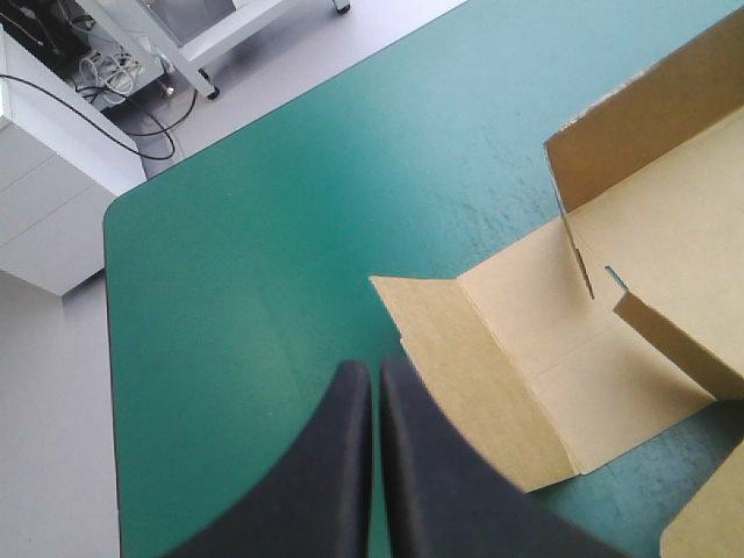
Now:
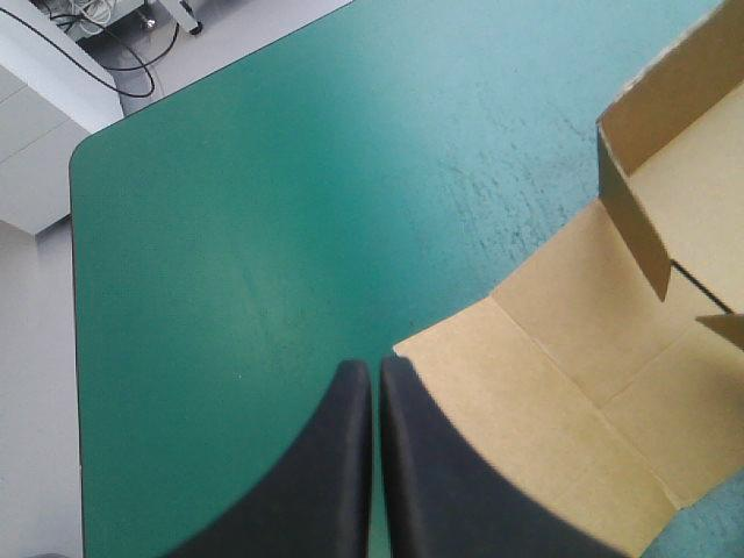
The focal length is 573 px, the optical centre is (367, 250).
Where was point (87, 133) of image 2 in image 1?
[113, 195]
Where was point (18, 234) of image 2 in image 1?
[45, 296]
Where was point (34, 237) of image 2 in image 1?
[60, 298]
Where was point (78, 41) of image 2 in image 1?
[102, 110]
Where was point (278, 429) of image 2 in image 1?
hidden
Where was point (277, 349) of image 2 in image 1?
[304, 387]
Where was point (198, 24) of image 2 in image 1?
[215, 90]
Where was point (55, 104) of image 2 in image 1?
[82, 170]
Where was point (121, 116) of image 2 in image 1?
[144, 179]
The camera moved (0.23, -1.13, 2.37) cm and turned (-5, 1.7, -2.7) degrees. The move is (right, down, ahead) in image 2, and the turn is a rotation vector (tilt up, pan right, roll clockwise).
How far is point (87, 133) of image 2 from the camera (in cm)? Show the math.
In image 1: (113, 195)
Lens distortion: small
With the camera's turn undone = (113, 195) rotated by (5, -1.7, 2.7) degrees = (93, 130)
Shift in x = 93 - 87 = 6 px, too small to triangulate
Estimated depth ≈ 164.5 cm
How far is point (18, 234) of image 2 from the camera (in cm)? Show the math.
In image 1: (45, 296)
Lens distortion: small
With the camera's turn undone = (45, 296) rotated by (5, -1.7, 2.7) degrees = (22, 230)
Shift in x = 22 - 18 = 4 px, too small to triangulate
Estimated depth ≈ 194.2 cm
